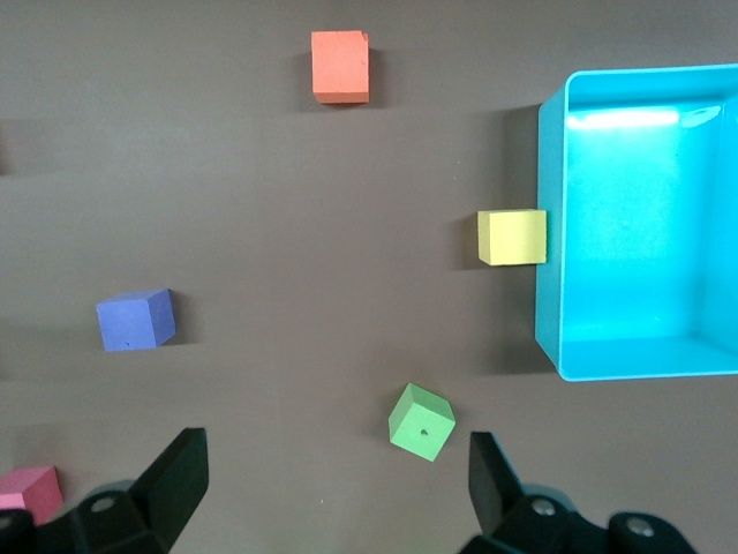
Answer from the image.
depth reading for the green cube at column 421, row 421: 542 mm
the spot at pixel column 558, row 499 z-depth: 626 mm
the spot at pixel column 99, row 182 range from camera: 551 mm
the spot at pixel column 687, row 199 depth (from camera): 550 mm
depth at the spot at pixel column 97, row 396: 602 mm
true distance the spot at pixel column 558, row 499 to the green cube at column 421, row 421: 261 mm
